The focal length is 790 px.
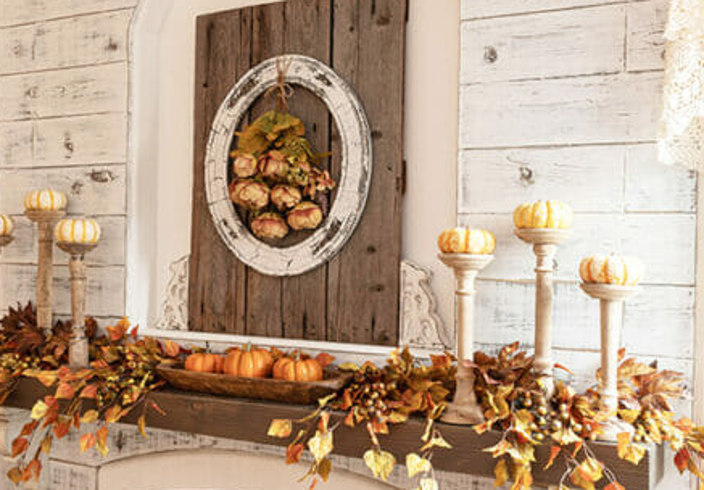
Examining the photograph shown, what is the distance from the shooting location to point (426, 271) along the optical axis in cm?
196

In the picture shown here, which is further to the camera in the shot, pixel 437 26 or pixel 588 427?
pixel 437 26

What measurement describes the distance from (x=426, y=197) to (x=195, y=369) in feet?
2.34

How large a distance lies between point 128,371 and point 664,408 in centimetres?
127

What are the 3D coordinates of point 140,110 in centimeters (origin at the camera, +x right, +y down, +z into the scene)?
(-63, -40, 233)

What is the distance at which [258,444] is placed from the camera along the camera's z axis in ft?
6.58

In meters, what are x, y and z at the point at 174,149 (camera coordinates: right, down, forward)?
(-0.53, -0.28, 2.34)

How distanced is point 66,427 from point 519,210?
124 cm

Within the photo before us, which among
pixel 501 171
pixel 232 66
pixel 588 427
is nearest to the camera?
pixel 588 427

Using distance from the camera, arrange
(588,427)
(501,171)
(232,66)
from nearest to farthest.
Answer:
(588,427) < (501,171) < (232,66)

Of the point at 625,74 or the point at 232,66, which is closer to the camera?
the point at 625,74

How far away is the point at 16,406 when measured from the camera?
7.14 ft

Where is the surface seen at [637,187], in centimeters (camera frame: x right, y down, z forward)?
(60, -12, 170)

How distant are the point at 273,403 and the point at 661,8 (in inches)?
47.2

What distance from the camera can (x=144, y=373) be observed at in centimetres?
199

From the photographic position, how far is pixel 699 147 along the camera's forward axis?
1506 millimetres

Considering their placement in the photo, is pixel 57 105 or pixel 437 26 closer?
pixel 437 26

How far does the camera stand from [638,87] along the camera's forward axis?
1.70 metres

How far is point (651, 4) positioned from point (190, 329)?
143 cm

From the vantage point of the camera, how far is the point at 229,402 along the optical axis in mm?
1851

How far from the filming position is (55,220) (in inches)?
88.2

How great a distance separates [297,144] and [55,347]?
2.94 ft

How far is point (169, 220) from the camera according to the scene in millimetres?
2343
